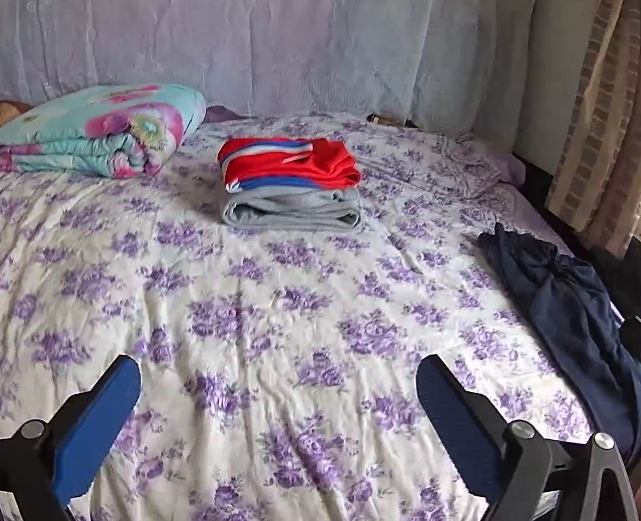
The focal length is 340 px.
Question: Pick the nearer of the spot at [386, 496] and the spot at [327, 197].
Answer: spot at [386, 496]

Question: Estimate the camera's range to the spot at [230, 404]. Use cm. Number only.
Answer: 24.5

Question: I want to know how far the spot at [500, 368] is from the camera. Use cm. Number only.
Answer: 35.2

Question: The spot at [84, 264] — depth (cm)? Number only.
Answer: 31.1

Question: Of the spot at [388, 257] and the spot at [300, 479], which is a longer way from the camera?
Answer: spot at [388, 257]

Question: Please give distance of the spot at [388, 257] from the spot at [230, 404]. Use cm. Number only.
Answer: 33.5

